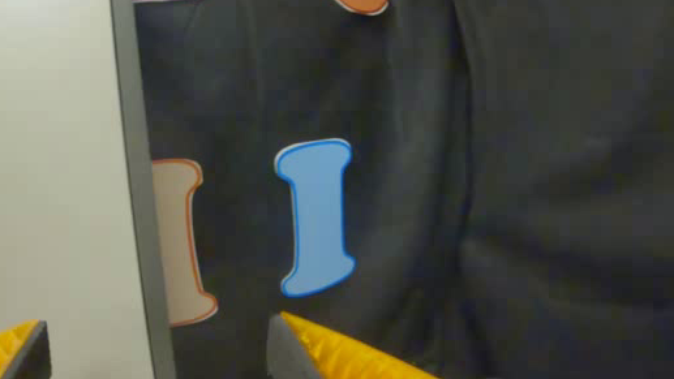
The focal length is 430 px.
1. Determine the distance from pixel [256, 291] to pixel [129, 360]. Give it in centimeters. Number only.
42
2. Work out how far pixel [351, 3] is from the camera's viewpoint. Give it in centimeters. Number only.
75
3. Distance of pixel [256, 291] from the lens in centimeters? Number only.
67
4. the depth at pixel [503, 73] in centimeters? Number only.
85
5. Of pixel [503, 197] and pixel [223, 218], which one is farther from the camera?
pixel [503, 197]
6. Let me know the depth of pixel [93, 21]. Give it in centimeters. Number only.
23
7. Along the viewing direction, how far away is pixel [129, 360] in centimeters? Number only.
26
